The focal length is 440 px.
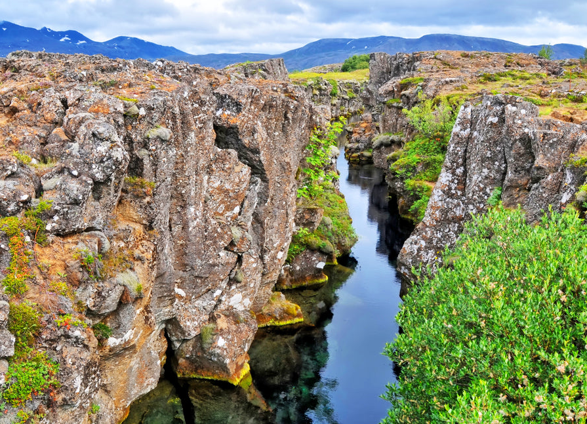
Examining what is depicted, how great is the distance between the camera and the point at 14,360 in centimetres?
1353

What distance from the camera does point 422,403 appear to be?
1518 cm

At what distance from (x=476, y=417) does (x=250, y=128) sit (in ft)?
67.1

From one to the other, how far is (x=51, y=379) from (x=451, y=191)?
29.8 metres

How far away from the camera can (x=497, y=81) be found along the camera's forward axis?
65570mm

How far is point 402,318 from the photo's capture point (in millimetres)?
19918

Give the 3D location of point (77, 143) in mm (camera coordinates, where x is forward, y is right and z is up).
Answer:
(17006, -8318, 2617)

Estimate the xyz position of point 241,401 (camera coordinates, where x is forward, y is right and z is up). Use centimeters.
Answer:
(2738, -328, -1185)

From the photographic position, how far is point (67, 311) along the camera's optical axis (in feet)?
49.6

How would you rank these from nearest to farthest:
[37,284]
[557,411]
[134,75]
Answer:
[557,411]
[37,284]
[134,75]

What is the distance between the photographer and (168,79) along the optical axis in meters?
24.4

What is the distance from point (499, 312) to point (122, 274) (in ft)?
46.9

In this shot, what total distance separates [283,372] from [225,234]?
11573 millimetres

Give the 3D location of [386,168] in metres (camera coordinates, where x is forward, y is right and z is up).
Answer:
(77.17, 16.19, 7.62)

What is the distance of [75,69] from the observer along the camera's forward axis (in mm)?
23390

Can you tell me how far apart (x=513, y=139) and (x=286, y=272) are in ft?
70.3

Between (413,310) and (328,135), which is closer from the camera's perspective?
(413,310)

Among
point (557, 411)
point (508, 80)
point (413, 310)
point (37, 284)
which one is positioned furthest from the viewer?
point (508, 80)

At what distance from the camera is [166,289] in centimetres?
2384

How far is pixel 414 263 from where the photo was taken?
33609 millimetres

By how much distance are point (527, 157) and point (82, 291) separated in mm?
28216

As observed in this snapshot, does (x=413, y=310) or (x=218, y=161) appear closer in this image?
(x=413, y=310)
